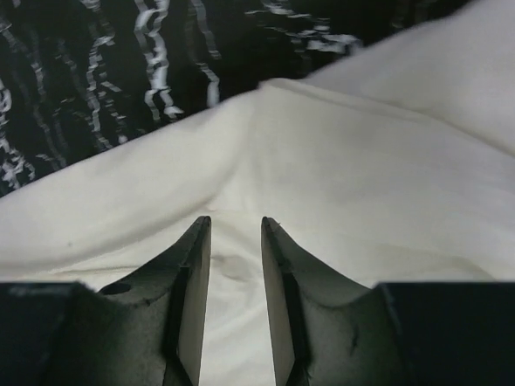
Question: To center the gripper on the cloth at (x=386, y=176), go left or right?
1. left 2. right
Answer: 2

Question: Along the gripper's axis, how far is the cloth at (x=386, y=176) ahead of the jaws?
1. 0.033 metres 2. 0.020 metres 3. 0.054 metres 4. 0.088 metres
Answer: 3

